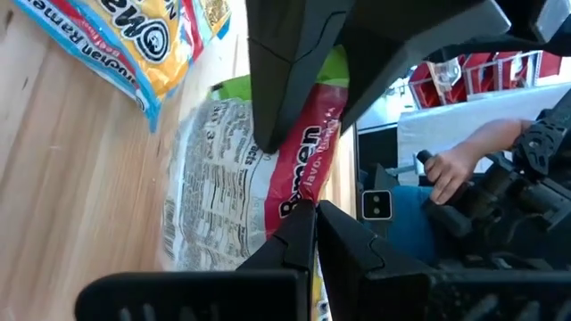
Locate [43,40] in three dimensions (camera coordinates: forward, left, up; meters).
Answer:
(0.139, 0.119, 0.060)

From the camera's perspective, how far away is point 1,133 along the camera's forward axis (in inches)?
4.78

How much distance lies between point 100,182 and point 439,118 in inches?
62.71

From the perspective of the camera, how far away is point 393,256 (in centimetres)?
6.4

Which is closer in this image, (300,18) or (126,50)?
(300,18)

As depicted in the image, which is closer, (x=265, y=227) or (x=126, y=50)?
(x=265, y=227)

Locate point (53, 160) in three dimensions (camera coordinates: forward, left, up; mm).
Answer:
(135, 111, 2)

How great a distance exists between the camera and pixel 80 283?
13.7 centimetres

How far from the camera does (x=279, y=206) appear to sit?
10.5 centimetres

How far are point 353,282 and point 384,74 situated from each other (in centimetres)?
7.3

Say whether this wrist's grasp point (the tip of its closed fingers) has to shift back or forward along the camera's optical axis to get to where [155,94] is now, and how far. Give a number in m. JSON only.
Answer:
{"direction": "forward", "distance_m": 0.048}

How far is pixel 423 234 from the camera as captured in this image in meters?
0.40

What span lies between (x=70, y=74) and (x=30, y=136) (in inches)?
1.49

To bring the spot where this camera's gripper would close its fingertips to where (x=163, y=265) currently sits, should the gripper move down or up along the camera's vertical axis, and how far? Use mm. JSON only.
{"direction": "down", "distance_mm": 43}

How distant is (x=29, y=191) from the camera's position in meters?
0.13

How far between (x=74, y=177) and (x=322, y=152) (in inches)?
4.90

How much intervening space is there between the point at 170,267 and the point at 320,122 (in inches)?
5.37

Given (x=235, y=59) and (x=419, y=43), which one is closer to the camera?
(x=419, y=43)

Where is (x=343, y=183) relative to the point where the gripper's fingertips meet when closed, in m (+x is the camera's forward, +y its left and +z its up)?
(0.315, -0.070, -0.010)

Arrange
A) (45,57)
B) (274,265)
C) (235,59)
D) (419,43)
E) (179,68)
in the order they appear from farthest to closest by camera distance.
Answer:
(235,59) → (179,68) → (45,57) → (419,43) → (274,265)

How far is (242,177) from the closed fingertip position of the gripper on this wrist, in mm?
32

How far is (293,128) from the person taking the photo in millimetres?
105

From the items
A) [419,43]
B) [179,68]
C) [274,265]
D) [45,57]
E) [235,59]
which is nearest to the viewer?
[274,265]

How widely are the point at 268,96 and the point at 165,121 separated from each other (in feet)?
0.39

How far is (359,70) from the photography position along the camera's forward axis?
108mm

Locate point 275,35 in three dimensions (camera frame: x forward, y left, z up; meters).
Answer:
(0.085, 0.004, 0.038)

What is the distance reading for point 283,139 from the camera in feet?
0.34
